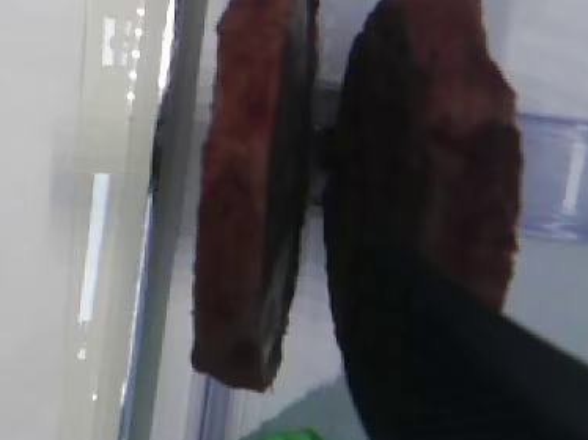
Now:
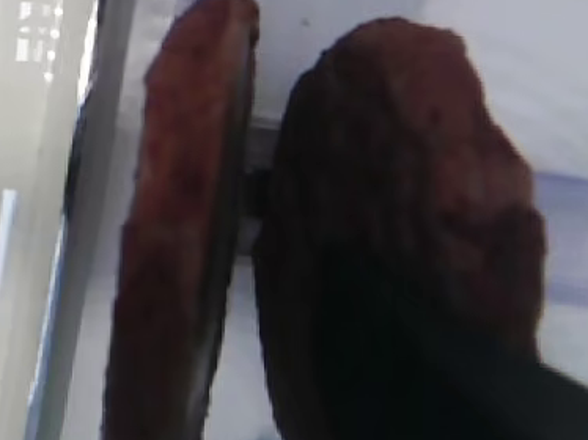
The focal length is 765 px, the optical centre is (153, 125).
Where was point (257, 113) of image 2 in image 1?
[323, 77]
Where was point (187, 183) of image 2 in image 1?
[254, 105]
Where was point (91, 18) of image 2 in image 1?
[171, 0]
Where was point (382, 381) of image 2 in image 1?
on the gripper
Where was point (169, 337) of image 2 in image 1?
[242, 230]
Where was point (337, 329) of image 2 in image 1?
on the gripper
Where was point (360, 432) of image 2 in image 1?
on the gripper
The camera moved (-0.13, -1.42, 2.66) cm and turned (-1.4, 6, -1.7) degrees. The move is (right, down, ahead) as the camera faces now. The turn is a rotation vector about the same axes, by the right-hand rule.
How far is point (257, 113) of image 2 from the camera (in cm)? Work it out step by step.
Same point in image 1: (323, 77)
Lens distortion: small
Without the rotation = (323, 77) rotated by (1.4, -6, 1.7) degrees = (242, 63)
Parallax in y = 63 - 113 = -50 px
Pixels from centre = 63 - 125 = -62 px
Depth = (focal length * move down - pixels from centre * move ahead) / parallax = (765 * (-1.42) - (-62) * 2.66) / (-50) = (-1086.3 - (-164.92)) / (-50) = -921.38 / (-50) = 18.4 cm
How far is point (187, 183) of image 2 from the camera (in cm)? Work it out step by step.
Same point in image 1: (254, 105)
Lens distortion: small
Without the rotation = (254, 105) rotated by (1.4, -6, 1.7) degrees = (174, 88)
Parallax in y = 88 - 183 = -95 px
Pixels from centre = 88 - 125 = -37 px
Depth = (focal length * move down - pixels from centre * move ahead) / parallax = (765 * (-1.42) - (-37) * 2.66) / (-95) = (-1086.3 - (-98.42)) / (-95) = -987.88 / (-95) = 10.4 cm
